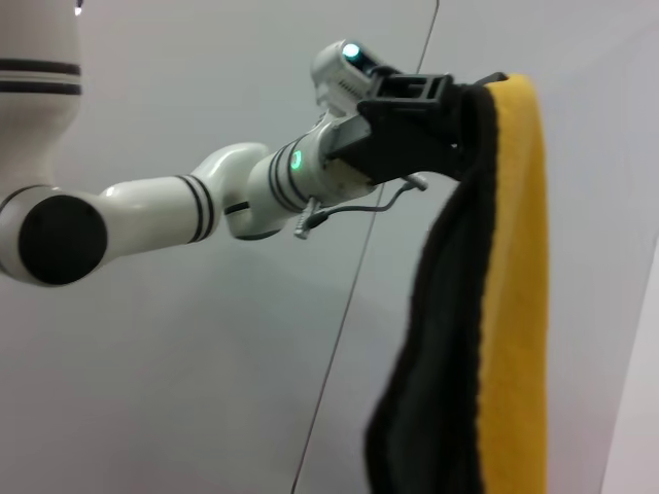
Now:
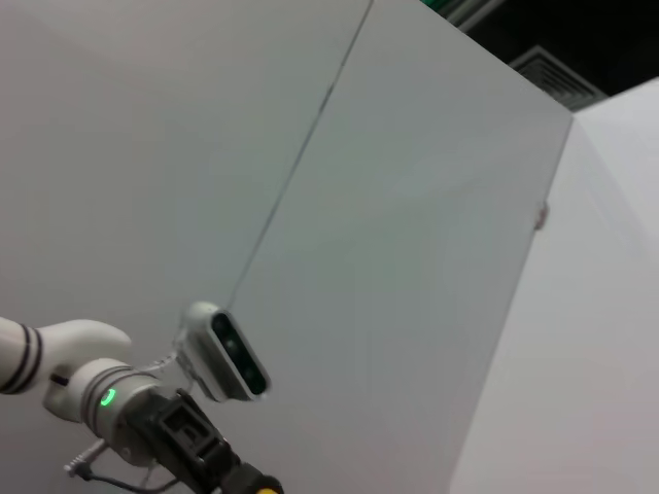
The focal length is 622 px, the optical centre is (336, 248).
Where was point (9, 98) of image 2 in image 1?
[136, 32]
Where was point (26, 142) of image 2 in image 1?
[159, 73]
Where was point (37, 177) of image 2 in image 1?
[175, 107]
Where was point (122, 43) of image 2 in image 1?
out of view
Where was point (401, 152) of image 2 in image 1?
[523, 35]
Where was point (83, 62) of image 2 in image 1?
out of view
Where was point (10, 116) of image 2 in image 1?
[141, 50]
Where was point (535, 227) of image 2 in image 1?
out of view
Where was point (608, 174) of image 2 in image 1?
out of view
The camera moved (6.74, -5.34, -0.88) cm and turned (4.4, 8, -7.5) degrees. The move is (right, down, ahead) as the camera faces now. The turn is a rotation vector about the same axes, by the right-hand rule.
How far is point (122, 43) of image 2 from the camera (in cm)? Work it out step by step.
Same point in image 1: out of view, so can't triangulate
Depth by eye: about 72.6 cm
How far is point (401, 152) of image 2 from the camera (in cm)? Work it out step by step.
Same point in image 1: (523, 35)
Lens distortion: small
Without the rotation = (523, 35) rotated by (-4.4, -8, 7.5) degrees = (450, 112)
Shift in x = 450 - 401 = 49 px
Pixels from centre = 450 - 336 = 114 px
Depth = (focal length * move right - pixels from centre * move ahead) / shift = (622 * 6.74 - 114 * (-0.88)) / 49 = (4192.28 - (-100.32)) / 49 = 4292.6 / 49 = 87.6 cm
